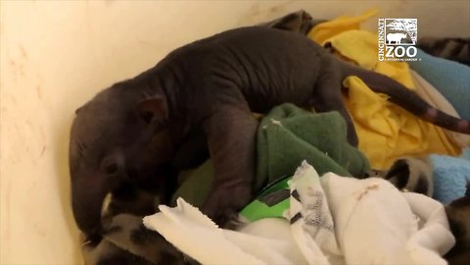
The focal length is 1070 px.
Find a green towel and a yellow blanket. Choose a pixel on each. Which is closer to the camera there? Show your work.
Green towel: pixel (288, 151), depth ≈ 67.6 cm
Yellow blanket: pixel (375, 108), depth ≈ 77.5 cm
Comparison: 67.6 < 77.5
Answer: green towel
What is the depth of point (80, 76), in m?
0.73
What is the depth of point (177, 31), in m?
0.80
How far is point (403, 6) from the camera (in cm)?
88.3
